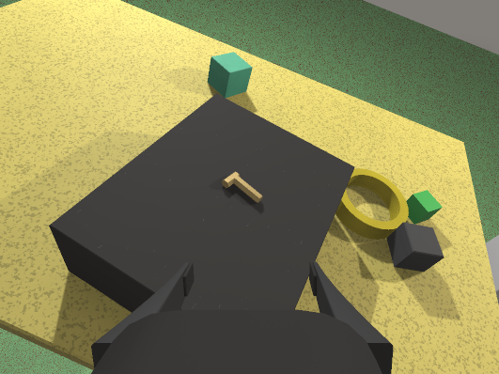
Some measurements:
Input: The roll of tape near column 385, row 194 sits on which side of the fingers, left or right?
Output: Hmm, right.
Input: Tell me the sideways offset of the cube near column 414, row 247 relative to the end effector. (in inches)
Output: Roughly 6.9 in to the right.
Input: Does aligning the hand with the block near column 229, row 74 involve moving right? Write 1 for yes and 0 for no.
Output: 0
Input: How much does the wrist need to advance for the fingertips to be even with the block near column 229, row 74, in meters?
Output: Something like 0.346 m.
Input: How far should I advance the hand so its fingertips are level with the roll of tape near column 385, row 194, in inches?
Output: Approximately 10.9 in.
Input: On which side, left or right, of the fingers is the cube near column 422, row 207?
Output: Going by the photo, right.
